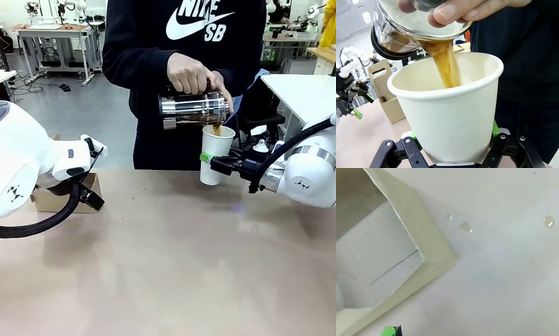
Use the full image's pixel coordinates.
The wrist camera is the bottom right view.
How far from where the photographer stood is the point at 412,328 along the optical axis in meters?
0.254

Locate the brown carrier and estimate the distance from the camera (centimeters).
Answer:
(346, 255), 27.5 centimeters

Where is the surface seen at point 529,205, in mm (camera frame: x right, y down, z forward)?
(67, -39, 233)

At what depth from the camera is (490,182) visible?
0.243 meters

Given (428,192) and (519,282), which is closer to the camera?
(519,282)

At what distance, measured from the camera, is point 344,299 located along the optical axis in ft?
0.897

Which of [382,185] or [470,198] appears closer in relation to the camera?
[382,185]

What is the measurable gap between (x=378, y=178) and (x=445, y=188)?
93mm

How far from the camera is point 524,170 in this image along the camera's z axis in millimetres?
236

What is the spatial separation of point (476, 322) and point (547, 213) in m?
0.108

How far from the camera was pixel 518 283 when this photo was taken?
0.763 feet

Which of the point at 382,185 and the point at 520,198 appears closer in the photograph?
the point at 382,185

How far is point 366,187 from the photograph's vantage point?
22.3cm

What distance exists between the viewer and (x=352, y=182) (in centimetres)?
20.6

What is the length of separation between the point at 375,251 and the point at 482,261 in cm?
9.8

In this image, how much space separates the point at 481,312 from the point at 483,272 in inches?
1.31

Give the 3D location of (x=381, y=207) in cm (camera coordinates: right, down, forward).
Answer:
(-6.2, -4.1, 26.8)

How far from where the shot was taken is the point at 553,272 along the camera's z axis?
0.226 meters
